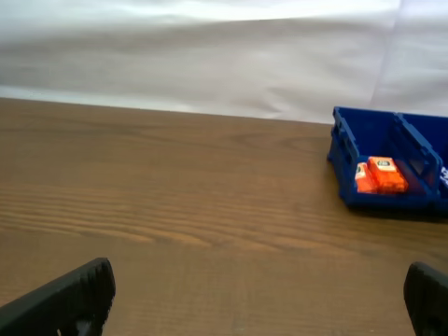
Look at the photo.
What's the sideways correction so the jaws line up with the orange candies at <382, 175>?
0.152 m to the right or so.
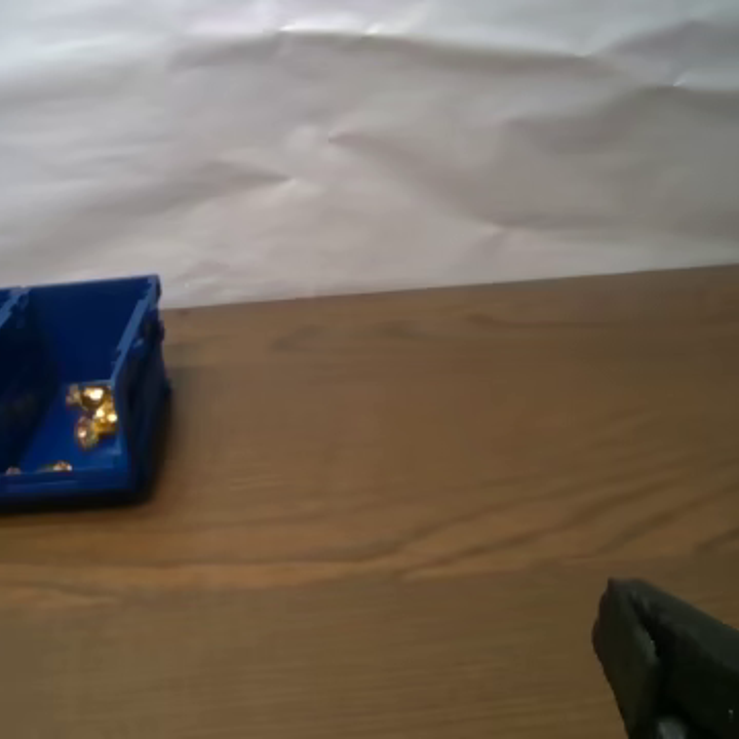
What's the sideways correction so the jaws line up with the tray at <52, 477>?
0.136 m to the left or so.
